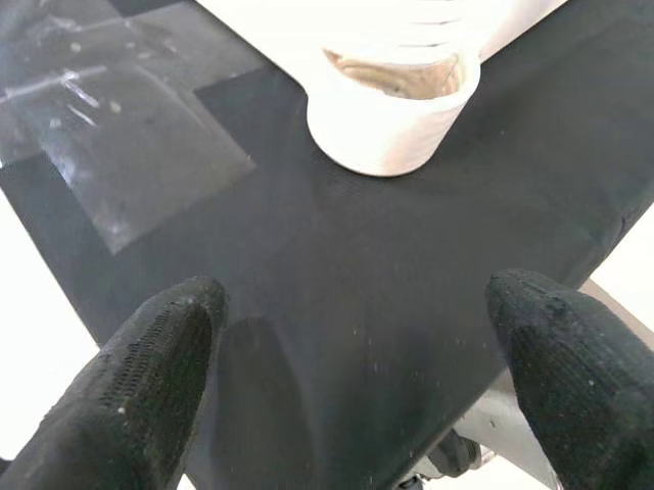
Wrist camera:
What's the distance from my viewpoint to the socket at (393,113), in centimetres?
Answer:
15 cm
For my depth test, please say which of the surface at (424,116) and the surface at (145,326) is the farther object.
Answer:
the surface at (424,116)
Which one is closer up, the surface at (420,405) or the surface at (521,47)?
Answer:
the surface at (420,405)
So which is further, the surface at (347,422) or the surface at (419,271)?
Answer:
the surface at (419,271)
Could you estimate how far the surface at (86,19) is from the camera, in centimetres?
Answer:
23 cm
